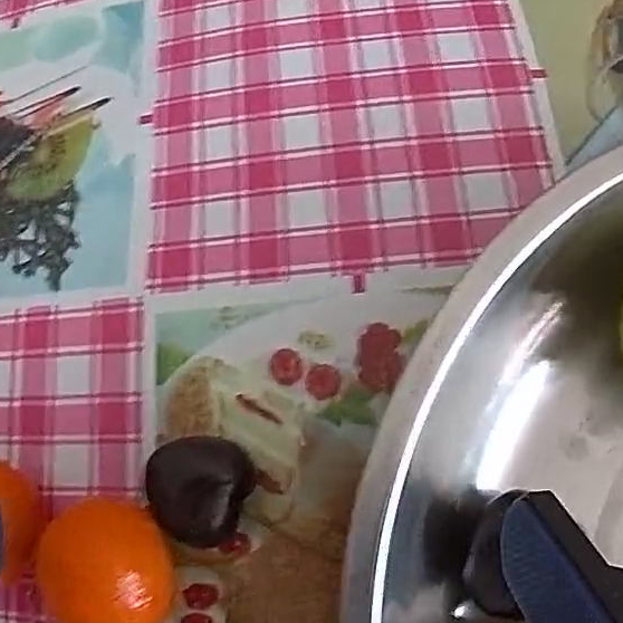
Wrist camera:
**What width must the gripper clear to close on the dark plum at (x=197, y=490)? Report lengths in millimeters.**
26mm

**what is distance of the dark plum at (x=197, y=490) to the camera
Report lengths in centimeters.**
15.7cm

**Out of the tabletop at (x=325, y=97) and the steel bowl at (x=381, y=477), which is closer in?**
the steel bowl

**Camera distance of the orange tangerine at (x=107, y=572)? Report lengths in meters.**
0.143m

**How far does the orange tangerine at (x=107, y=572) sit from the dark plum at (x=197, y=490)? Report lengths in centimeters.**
2.9cm

